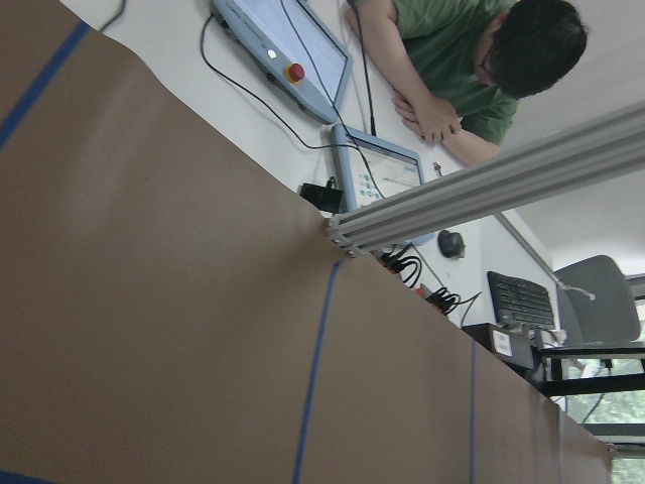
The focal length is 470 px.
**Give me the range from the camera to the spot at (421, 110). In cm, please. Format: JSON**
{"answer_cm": 116.2}

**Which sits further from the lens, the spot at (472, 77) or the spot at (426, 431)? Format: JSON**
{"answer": "spot at (472, 77)"}

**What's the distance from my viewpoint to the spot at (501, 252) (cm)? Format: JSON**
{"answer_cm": 142.3}

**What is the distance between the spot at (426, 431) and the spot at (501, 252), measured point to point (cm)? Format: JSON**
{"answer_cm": 83.5}

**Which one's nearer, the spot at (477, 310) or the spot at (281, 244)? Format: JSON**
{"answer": "spot at (281, 244)"}

